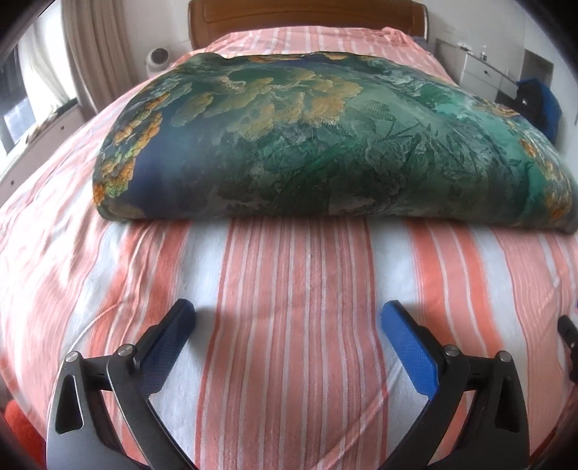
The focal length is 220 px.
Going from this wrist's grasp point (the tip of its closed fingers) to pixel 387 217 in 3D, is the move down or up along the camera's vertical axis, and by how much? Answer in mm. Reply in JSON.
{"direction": "up", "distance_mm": 52}

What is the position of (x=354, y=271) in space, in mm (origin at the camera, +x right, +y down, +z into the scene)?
(38, 16, 120)

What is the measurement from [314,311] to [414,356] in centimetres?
5.5

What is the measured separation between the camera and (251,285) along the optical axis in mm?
118

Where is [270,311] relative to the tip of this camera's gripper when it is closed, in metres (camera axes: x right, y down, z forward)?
(-0.008, 0.000, -0.020)

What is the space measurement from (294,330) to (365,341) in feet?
0.119

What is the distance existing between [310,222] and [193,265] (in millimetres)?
77

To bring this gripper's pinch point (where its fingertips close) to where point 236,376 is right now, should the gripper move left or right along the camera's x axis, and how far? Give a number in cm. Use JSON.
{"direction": "left", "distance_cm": 2.4}

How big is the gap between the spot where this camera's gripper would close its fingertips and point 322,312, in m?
0.028

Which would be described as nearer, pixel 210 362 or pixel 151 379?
pixel 151 379

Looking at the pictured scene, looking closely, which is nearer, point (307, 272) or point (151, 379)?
point (151, 379)

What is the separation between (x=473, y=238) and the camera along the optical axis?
123 millimetres

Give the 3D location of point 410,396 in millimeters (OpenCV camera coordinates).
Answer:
(61, 77, 79)

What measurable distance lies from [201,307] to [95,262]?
0.115 meters

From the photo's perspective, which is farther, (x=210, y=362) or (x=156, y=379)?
(x=210, y=362)

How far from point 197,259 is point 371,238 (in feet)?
0.353

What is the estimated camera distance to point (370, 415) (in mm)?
77

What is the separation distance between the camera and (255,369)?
95mm

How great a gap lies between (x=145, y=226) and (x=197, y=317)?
0.282ft

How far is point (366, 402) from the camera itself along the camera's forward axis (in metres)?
0.082

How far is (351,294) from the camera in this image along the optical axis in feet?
0.370

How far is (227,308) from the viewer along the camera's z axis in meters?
0.112

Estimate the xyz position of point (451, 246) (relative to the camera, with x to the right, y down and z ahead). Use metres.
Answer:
(0.111, 0.002, 0.122)

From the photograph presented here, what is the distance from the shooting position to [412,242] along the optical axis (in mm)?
128

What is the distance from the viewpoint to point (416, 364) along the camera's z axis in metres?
0.065
